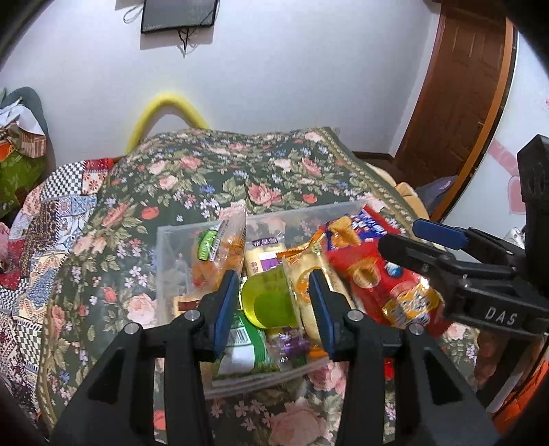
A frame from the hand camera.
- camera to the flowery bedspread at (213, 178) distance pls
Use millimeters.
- Roughly 336 mm
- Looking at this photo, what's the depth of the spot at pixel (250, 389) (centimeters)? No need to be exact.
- Roughly 11 cm
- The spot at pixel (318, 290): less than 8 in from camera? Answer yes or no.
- Yes
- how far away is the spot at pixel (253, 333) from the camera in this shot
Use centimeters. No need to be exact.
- Roughly 13 cm
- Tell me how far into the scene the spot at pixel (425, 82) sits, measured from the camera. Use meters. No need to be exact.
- Roughly 1.28 m
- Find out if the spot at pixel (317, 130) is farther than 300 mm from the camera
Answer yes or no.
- Yes
